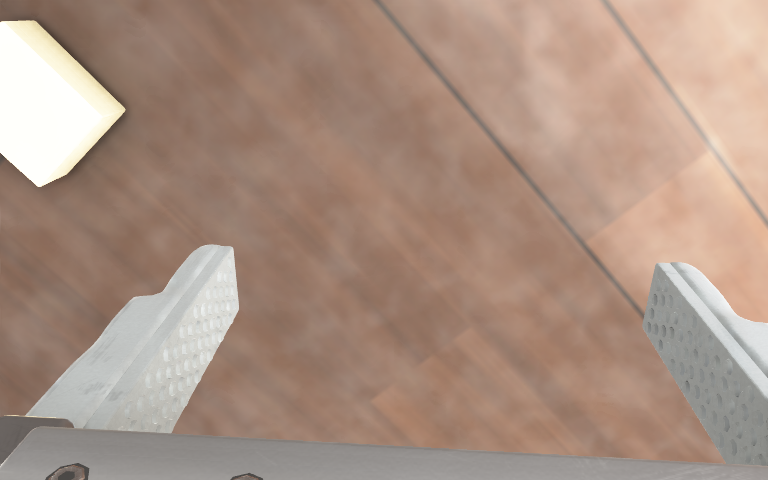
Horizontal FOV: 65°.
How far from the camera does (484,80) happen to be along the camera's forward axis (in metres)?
0.45

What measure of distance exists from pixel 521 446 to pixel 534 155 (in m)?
0.28

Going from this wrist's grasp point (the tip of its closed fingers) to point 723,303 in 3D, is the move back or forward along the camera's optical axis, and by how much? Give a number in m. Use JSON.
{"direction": "back", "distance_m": 0.027}

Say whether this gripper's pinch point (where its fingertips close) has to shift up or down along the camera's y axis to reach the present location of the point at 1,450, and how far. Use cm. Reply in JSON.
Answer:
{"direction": "down", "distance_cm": 1.8}

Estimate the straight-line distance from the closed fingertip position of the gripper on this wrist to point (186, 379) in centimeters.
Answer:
6.8

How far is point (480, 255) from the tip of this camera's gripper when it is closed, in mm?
347

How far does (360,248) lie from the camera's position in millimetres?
506

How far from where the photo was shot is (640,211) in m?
0.48

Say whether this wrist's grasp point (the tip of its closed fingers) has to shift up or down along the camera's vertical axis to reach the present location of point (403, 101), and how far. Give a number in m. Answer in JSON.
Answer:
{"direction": "up", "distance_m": 0.119}

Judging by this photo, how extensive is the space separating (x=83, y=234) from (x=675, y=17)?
0.50 m

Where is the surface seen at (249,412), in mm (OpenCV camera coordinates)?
(-128, 164, 572)

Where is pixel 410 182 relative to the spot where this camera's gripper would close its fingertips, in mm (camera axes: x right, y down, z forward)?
(6, -59, 321)

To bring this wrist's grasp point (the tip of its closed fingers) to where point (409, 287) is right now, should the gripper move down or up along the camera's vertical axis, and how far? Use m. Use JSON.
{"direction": "down", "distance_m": 0.028}

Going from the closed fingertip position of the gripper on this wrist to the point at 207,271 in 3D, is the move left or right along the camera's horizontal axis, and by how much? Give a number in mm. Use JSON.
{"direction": "left", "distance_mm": 58}

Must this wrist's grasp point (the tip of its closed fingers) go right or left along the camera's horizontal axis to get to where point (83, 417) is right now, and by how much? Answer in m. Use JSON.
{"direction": "left", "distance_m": 0.063}

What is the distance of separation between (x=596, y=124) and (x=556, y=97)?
0.125ft

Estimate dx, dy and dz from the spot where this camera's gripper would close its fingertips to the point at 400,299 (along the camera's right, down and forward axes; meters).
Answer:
(-0.001, 0.039, 0.359)

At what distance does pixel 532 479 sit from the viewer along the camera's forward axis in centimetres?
7.0

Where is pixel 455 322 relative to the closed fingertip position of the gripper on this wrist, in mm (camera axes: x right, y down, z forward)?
(48, 60, 364)

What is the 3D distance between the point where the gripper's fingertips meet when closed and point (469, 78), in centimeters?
32.3
